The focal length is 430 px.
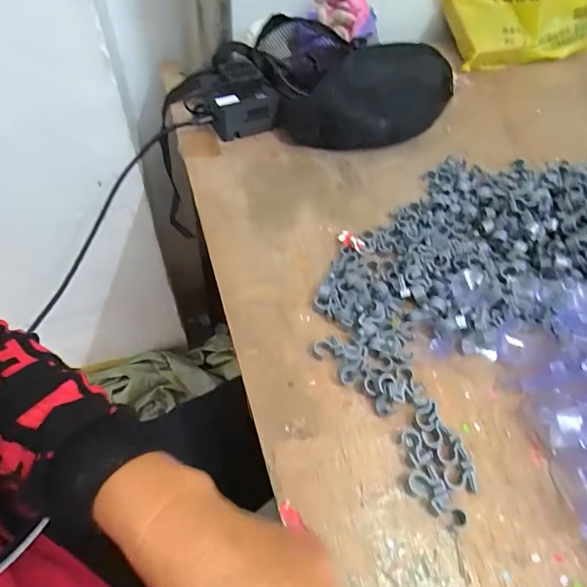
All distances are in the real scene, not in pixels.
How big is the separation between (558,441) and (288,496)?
21.0 cm

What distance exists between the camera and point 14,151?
0.574 meters

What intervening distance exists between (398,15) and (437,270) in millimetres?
917

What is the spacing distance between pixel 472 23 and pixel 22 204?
722 mm

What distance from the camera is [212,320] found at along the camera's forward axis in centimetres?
124.1

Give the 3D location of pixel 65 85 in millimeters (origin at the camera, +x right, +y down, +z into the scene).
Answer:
(-268, -244, 508)

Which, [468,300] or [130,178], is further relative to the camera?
[130,178]

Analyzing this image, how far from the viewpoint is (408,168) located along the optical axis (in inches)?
20.19

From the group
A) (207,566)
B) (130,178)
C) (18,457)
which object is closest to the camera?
(207,566)

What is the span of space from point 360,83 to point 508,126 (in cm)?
21.0

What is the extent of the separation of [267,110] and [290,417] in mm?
361

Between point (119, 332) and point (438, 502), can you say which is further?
point (119, 332)

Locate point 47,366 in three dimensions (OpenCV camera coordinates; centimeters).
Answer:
(-15.7, 4.6, 27.5)

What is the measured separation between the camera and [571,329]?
36.9 cm

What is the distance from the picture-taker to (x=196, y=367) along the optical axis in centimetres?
100.3

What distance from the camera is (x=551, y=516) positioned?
305 mm

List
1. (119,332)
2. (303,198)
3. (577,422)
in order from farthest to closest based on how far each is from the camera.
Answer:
(119,332) → (303,198) → (577,422)

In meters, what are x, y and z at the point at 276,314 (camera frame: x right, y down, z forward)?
(-0.015, 0.019, 0.383)

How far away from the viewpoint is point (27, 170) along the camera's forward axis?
0.595m

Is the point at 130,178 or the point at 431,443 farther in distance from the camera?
the point at 130,178

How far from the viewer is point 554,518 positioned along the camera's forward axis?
0.304 meters

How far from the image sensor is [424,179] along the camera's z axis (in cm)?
49.9

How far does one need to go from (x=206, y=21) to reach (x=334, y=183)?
0.245 metres
